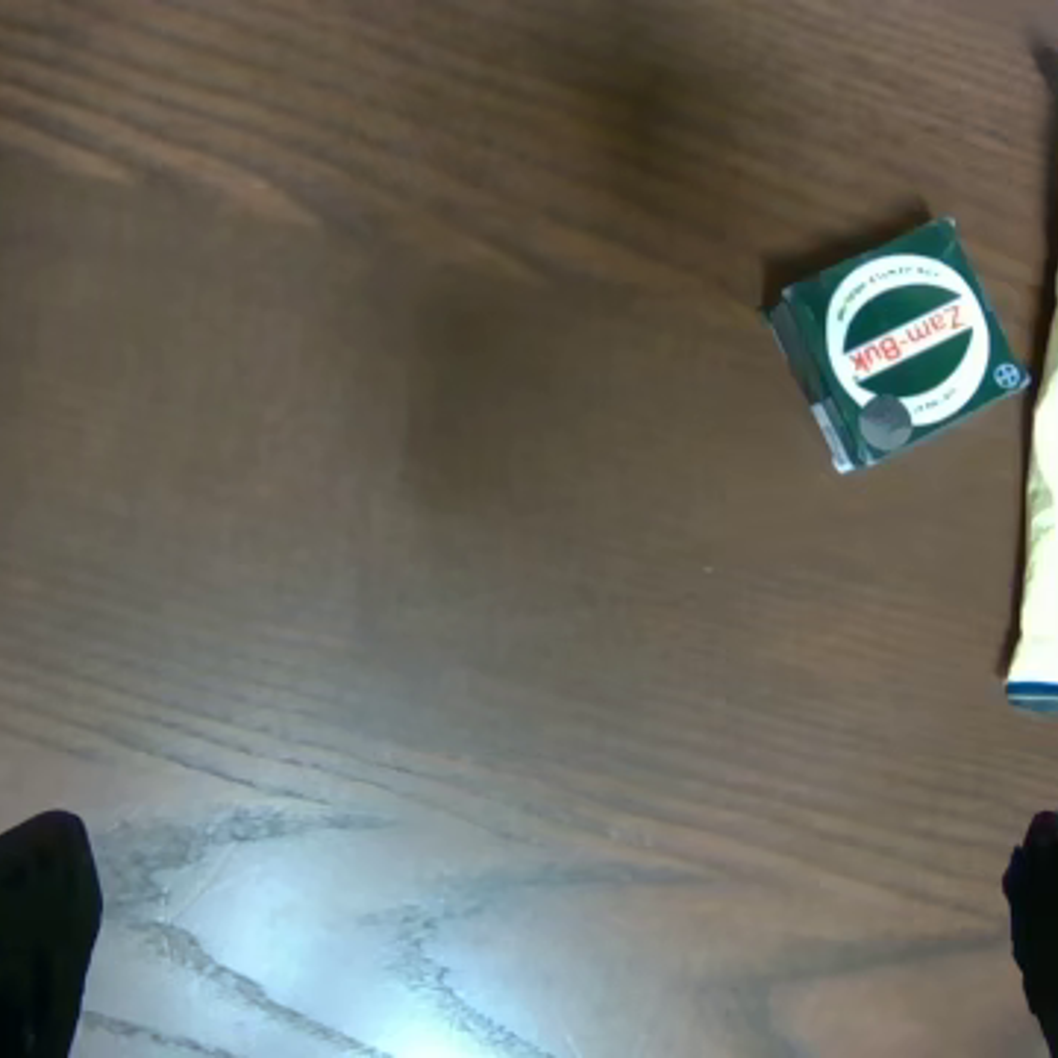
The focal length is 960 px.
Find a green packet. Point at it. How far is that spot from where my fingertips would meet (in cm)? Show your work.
Where the fingertips would meet: at (536, 869), depth ~ 9.5 cm
Green packet: at (886, 327), depth ~ 30.6 cm
Ahead = object depth - fingertip depth = 30.6 - 9.5 = 21.1 cm
Right of the fingertips ~ 11.0 cm
Down from the fingertips ~ -9.9 cm
Straight-line distance = sqrt(ahead**2 + right**2 + down**2) = sqrt(21.1**2 + 11.0**2 + (-9.9)**2) = 25.8 cm
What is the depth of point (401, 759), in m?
0.304
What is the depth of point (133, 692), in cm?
29.6
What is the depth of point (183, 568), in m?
0.300
